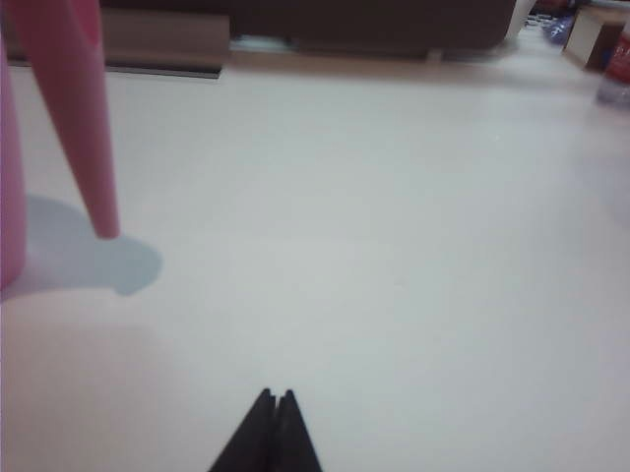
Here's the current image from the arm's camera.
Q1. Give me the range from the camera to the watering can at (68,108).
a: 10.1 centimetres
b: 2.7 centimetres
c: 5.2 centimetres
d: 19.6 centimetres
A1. d

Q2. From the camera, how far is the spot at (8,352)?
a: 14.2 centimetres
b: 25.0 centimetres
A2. b

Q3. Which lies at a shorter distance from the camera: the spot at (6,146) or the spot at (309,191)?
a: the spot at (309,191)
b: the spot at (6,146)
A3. b

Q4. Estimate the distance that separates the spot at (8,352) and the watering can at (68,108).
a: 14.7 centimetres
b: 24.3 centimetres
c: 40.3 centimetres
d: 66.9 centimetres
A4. a

